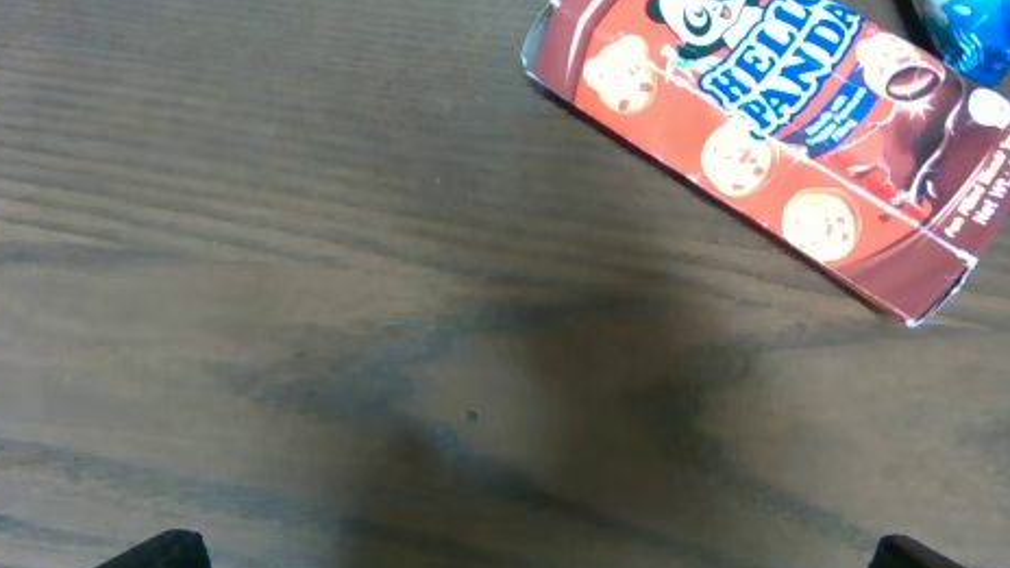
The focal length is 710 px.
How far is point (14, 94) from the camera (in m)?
0.235
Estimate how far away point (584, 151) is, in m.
0.236
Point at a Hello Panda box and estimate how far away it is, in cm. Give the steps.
Pixel: (819, 125)
Endpoints: (720, 201), (842, 5)
Size in pixels = √((842 - 720)² + (201 - 5)²) = 231 px
Real size ≈ 6.7 cm
Depth = focal length · real size / size in pixels = 710 · 6.7 / 231 = 20.6 cm
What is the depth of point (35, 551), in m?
0.185
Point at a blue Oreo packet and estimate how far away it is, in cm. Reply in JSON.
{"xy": [1008, 5], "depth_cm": 22.3}
